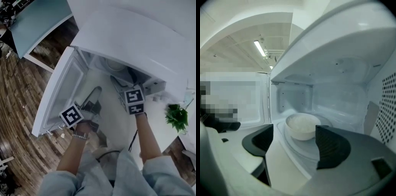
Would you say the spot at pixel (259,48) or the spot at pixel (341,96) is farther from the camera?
The spot at pixel (259,48).
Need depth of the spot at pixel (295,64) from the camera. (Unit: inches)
About 3.0 inches.
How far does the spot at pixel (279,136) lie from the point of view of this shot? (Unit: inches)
About 6.0 inches.
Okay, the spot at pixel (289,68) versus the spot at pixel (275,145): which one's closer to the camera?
The spot at pixel (289,68).
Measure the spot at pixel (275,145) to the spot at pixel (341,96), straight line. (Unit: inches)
About 13.2 inches.
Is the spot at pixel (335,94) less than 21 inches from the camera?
Yep.
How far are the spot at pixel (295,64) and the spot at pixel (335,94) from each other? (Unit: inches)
About 10.4 inches.
